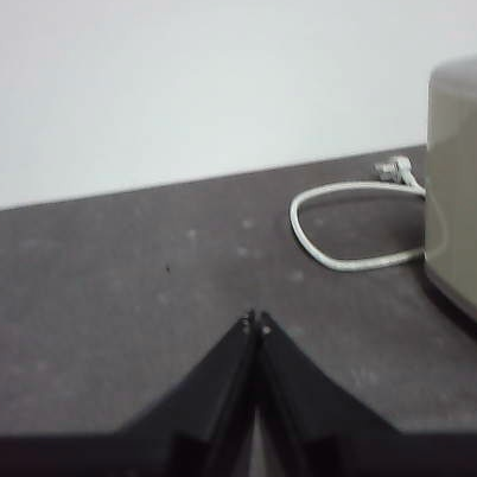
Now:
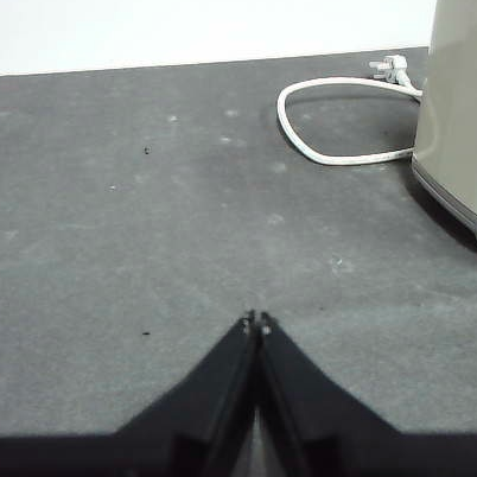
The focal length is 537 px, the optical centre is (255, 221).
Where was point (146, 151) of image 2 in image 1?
[168, 269]
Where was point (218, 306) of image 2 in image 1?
hidden
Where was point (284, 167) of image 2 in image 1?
[301, 276]
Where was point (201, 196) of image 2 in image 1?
[222, 312]
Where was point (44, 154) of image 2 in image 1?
[72, 280]
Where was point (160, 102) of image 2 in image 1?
[179, 218]
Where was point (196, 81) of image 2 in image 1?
[212, 194]
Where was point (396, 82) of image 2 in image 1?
[403, 182]
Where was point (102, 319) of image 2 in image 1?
hidden
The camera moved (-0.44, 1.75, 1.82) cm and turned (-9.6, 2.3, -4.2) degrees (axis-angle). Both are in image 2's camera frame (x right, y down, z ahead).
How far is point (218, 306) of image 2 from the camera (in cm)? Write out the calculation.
Match in image 1: hidden, so can't triangulate
Estimated depth: about 32.3 cm
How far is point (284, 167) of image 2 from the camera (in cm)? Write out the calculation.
Match in image 1: (301, 276)
Lens distortion: small
Without the rotation = (301, 276) rotated by (9.6, -2.3, 4.2) degrees = (278, 188)
Parallax in y = 188 - 167 = 21 px
Pixels from centre = 188 - 221 = -33 px
Depth = (focal length * move down - pixels from centre * move ahead) / parallax = (537 * 1.75 - (-33) * 1.82) / 21 = (939.75 - (-60.06)) / 21 = 999.81 / 21 = 47.6 cm
